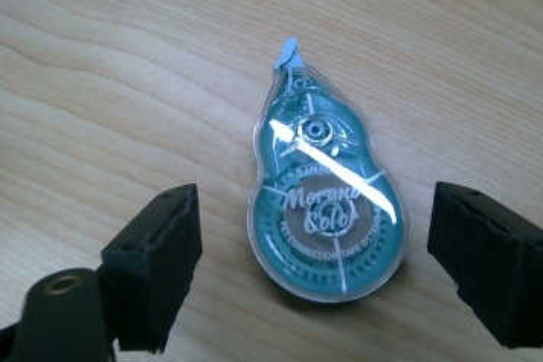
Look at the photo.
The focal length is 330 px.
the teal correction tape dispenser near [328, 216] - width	0.046 m
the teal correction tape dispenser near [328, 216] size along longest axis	0.072 m
